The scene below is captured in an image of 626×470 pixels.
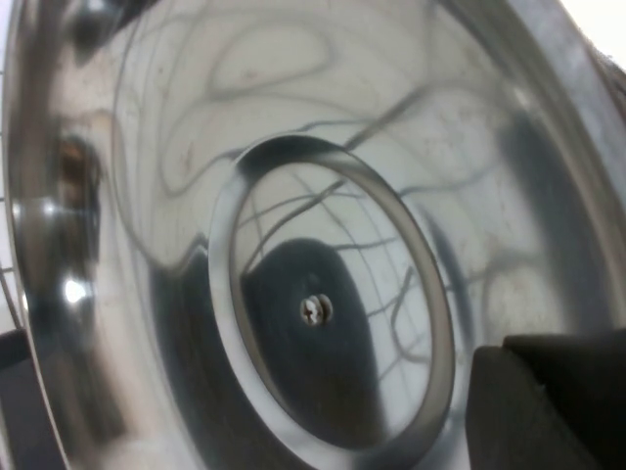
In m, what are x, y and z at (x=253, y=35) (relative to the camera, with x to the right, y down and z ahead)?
(-0.012, -0.045, 0.130)

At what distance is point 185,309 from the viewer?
0.153 m

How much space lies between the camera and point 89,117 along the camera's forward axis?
14.0cm

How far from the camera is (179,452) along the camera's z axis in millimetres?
143

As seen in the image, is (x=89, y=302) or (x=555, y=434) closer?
(x=555, y=434)

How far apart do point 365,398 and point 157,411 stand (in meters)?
0.054

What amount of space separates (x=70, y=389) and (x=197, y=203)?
55mm

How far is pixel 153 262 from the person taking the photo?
0.496ft

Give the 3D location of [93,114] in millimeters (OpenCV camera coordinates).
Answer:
(-51, -30, 140)

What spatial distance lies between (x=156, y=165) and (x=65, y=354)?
0.052 metres

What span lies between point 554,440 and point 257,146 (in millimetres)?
92

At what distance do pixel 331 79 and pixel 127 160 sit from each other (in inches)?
2.15

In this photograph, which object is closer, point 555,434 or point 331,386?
point 555,434

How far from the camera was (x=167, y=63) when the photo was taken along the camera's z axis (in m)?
0.138

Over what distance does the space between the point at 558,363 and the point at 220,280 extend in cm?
8.7

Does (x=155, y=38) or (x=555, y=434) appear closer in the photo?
(x=555, y=434)

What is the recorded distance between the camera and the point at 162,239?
0.494ft

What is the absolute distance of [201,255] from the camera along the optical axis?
0.499ft

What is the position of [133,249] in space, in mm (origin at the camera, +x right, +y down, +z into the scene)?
(-45, 2, 150)

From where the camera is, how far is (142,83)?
0.140 meters

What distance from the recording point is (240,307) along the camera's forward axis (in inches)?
5.98
